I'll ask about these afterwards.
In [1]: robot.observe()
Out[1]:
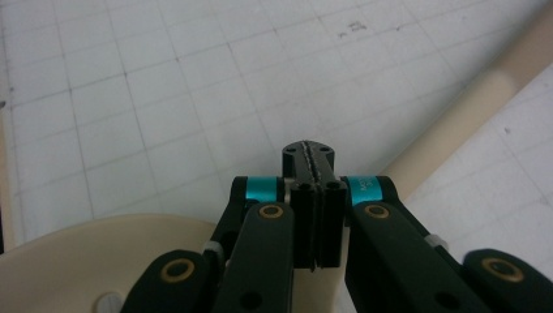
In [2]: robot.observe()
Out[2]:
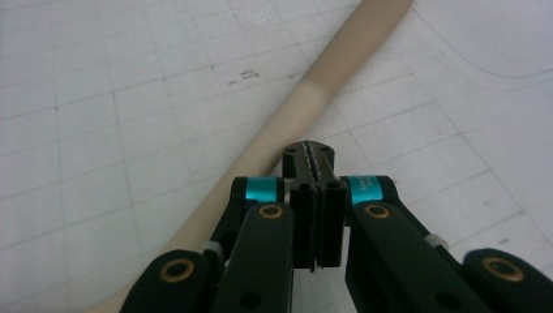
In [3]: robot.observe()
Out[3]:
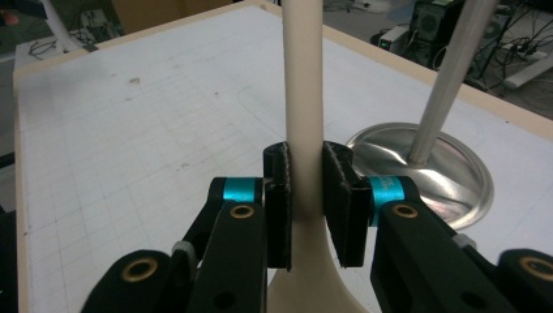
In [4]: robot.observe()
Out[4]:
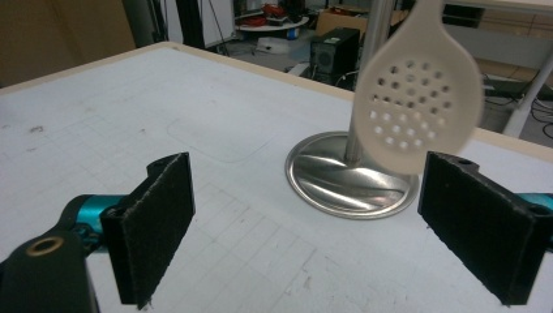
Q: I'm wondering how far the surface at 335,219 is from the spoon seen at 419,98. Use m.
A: Roughly 0.128 m.
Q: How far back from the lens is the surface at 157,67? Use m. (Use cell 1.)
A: 0.128 m, roughly.
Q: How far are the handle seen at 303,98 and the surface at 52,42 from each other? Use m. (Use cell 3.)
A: Approximately 2.467 m.
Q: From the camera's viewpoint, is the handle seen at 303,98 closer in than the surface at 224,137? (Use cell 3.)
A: yep
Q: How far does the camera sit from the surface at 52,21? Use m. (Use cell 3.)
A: 1.717 m.
